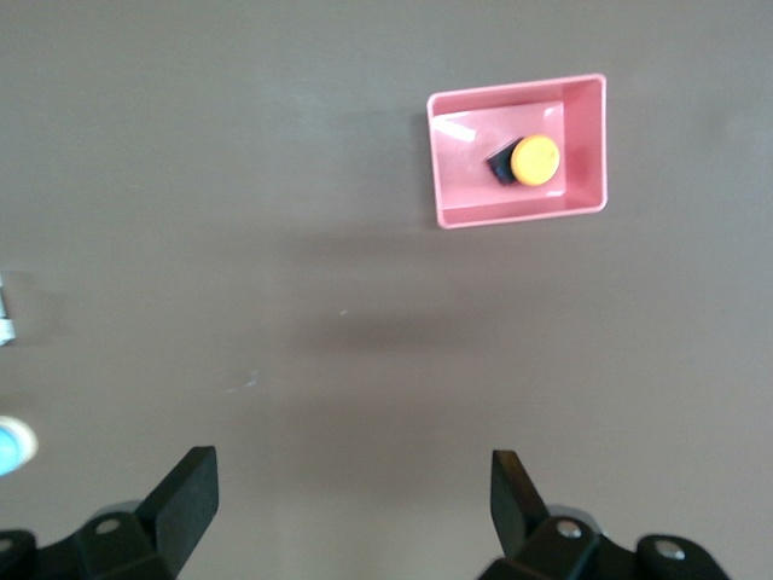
Prompt: Ignore everything else; how wide is the yellow button @ x=535, y=157?
Response: About 4.0 centimeters

Prompt: Which sits in front relative to the camera, the yellow button @ x=535, y=157 or the pink bin @ x=474, y=121?
Response: The yellow button

